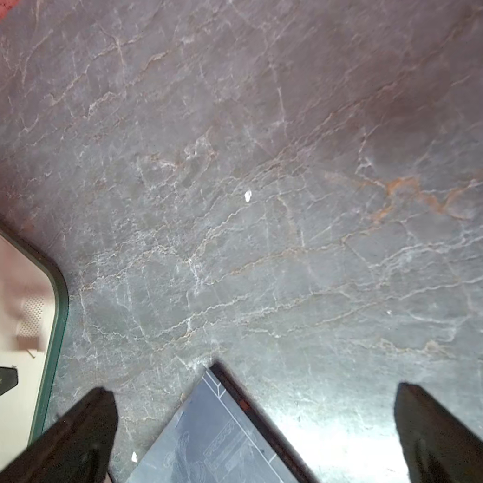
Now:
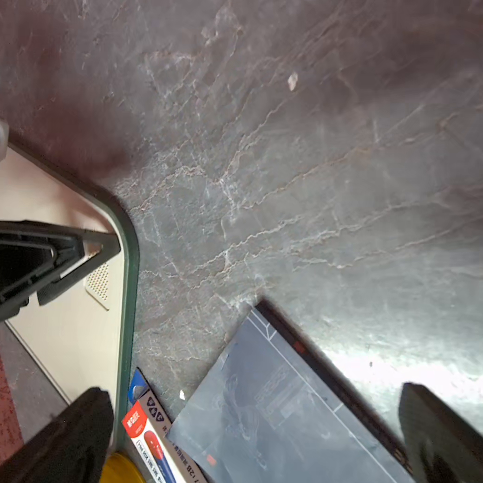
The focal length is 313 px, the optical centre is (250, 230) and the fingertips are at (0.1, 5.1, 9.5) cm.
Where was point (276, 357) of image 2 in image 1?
[224, 414]
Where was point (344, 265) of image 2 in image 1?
[280, 335]
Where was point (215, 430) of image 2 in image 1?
out of view
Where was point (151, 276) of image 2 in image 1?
[118, 338]
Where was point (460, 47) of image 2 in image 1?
[351, 194]
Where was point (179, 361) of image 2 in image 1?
[135, 421]
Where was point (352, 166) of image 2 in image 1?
[287, 261]
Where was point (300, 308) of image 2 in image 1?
[246, 370]
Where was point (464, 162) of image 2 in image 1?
[356, 266]
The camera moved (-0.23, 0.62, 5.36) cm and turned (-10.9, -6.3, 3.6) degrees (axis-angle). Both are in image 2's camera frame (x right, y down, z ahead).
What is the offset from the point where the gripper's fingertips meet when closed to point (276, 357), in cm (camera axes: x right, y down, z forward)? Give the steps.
Match in image 1: (224, 414)
Lens distortion: small, but non-square pixels can throw off triangulation
Depth by eye ~ 19.2 cm
Right of the camera ~ 1.5 cm
Down from the camera ~ 7.3 cm
From the fingertips = (right, down, depth) - fingertips = (1.5, 7.3, 19.2) - (0.1, 5.1, 9.5) = (1.4, 2.2, 9.7) cm
Would closing now pinch that exact spot? no
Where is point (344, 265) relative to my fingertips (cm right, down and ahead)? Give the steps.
Match in image 1: (280, 335)
Lens distortion: small
Corrected for the turn = (280, 335) rotated by (10.9, 6.3, -3.6) degrees = (318, 270)
Disparity in x = 318 - 344 = -26 px
Pixels from centre = 318 - 250 = 68 px
Depth = (focal length * move right - pixels from centre * move ahead) / disparity = (313 * (-0.23) - 68 * 5.36) / (-26) = (-71.99 - 364.48) / (-26) = -436.47 / (-26) = 16.8 cm
Right of the camera ~ 5.0 cm
Down from the camera ~ 1.7 cm
From the fingertips = (right, down, depth) - fingertips = (5.0, 1.7, 16.8) - (0.1, 5.1, 9.5) = (4.9, -3.4, 7.3) cm
Would closing now pinch that exact spot? no
